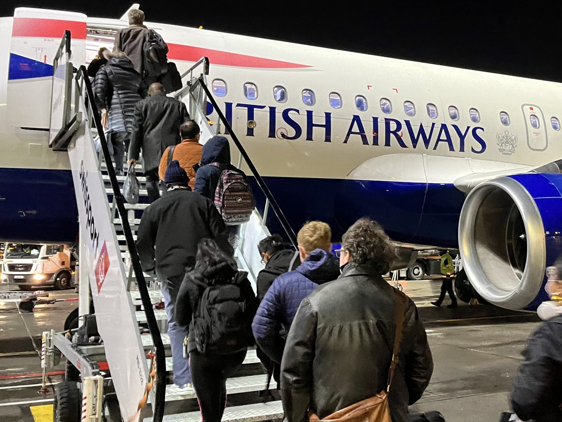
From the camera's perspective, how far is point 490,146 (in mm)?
9165

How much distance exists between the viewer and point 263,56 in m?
7.92

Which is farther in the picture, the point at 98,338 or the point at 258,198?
the point at 258,198

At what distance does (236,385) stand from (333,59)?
18.4 feet

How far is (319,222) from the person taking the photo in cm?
330

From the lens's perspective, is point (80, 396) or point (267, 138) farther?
point (267, 138)

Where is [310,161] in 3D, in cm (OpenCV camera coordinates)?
(39, -65, 782)

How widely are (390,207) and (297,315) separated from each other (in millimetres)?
6282

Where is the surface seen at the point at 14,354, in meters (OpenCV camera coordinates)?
(-3.66, 1.96, 8.27)

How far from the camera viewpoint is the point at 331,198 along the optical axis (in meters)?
8.04

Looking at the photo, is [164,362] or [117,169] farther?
[117,169]

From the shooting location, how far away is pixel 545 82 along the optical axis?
10.5m

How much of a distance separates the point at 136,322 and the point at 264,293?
825mm

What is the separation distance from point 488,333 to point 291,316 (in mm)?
7593

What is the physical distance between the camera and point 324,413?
2.28 m

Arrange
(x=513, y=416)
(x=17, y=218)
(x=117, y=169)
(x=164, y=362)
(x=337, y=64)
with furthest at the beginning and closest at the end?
(x=337, y=64)
(x=17, y=218)
(x=117, y=169)
(x=164, y=362)
(x=513, y=416)

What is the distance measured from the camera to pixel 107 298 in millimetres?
4319

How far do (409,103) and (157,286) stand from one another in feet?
16.5

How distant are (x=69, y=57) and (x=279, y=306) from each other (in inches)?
162

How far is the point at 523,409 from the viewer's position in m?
2.15

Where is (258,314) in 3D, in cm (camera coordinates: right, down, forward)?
(-11, 50, 293)

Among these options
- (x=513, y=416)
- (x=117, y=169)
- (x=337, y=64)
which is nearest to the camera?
(x=513, y=416)

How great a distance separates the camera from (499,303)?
21.2 ft
